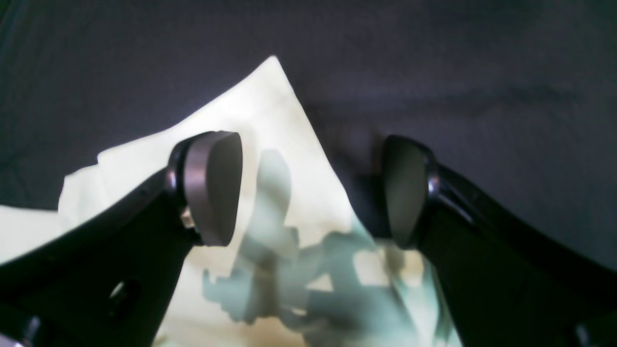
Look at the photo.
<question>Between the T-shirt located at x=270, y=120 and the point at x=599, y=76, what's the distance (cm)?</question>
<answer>16.3 centimeters</answer>
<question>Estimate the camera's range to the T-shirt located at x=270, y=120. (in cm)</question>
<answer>14.9 centimeters</answer>
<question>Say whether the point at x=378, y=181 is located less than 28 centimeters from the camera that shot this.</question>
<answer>yes</answer>
